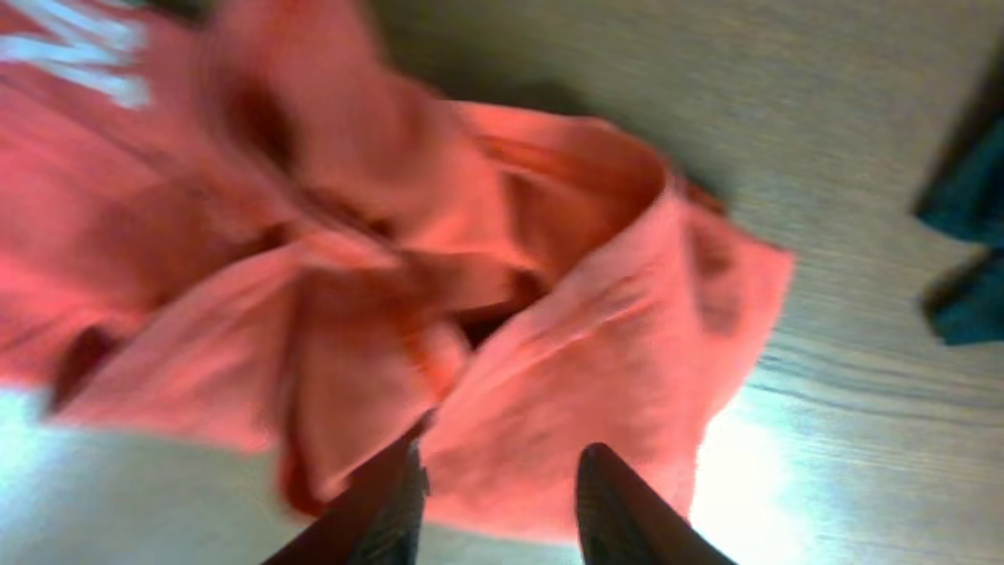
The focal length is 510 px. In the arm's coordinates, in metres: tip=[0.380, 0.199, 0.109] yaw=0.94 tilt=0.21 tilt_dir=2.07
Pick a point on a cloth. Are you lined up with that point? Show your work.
Cloth: at (322, 253)
Going straight down, the gripper lands at: (482, 362)
Offset right in the image ≈ -0.045 m
Offset up in the image ≈ 0.030 m
Image right, in the arm's axes = (cos(yaw), sin(yaw)) = (cos(0.94), sin(0.94)) = (0.590, 0.808)
Image up, in the arm's axes = (-sin(yaw), cos(yaw)) = (-0.808, 0.590)
Move = offset right × image right + offset up × image up = -0.045 × (0.590, 0.808) + 0.030 × (-0.808, 0.590) = (-0.051, -0.019) m
Goal = tip + move = (0.380, 0.199) + (-0.051, -0.019) = (0.329, 0.180) m
Distance to move = √((-0.051)² + (-0.019)²) = 0.054 m
Lined up (within 0.02 m)? 0.054 ≥ 0.02, so no
